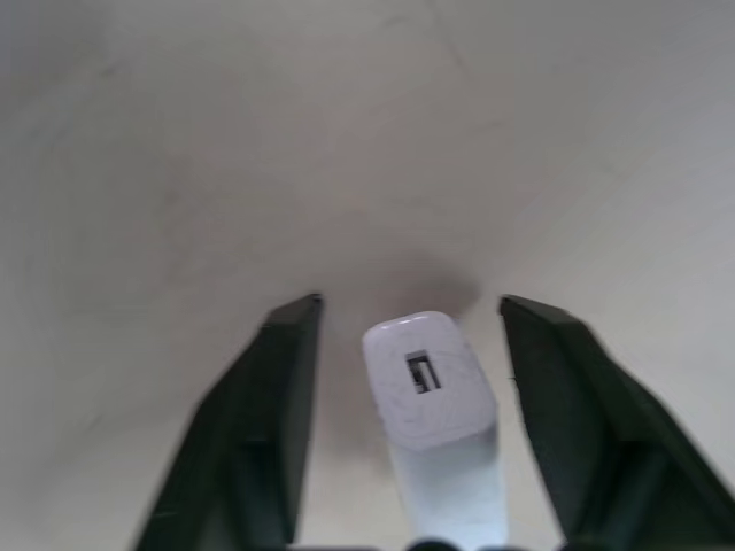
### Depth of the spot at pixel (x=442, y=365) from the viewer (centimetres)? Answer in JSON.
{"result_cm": 9.1}

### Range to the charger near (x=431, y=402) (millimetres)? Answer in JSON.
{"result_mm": 86}

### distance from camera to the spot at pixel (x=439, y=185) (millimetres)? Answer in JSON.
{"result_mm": 100}

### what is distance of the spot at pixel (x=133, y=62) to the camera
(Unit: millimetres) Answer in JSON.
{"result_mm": 81}

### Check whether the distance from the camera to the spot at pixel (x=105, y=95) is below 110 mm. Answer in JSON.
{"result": true}

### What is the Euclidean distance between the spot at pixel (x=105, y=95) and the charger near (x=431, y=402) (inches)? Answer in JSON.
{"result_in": 3.3}

